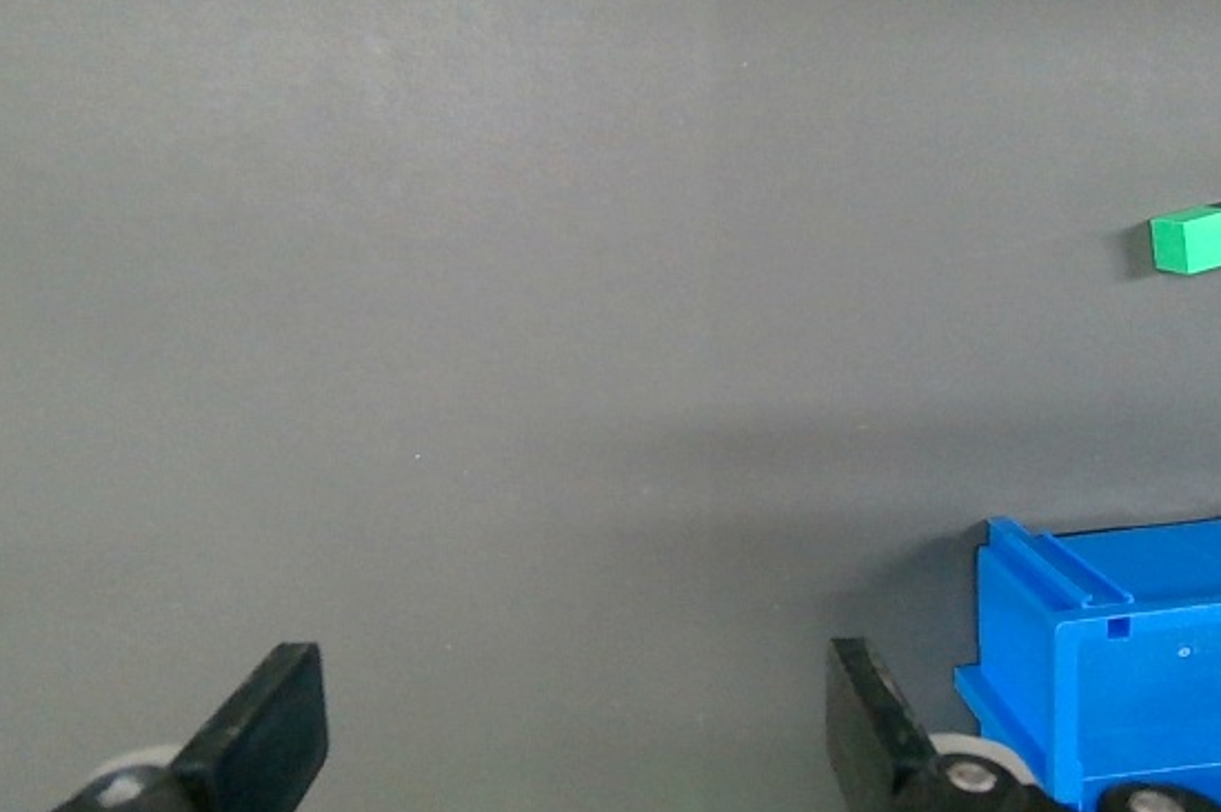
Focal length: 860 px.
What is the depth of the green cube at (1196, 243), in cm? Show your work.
Actual size ≈ 4.0 cm
Opposite edges: (1193, 210), (1199, 271)
Size in pixels = √((1199 - 1193)² + (271 - 210)²) = 61 px
Depth = focal length · actual size / size in pixels = 860 · 4.0 / 61 = 56.4 cm
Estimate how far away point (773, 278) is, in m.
0.576
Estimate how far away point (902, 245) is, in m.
0.574
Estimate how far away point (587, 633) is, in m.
0.624
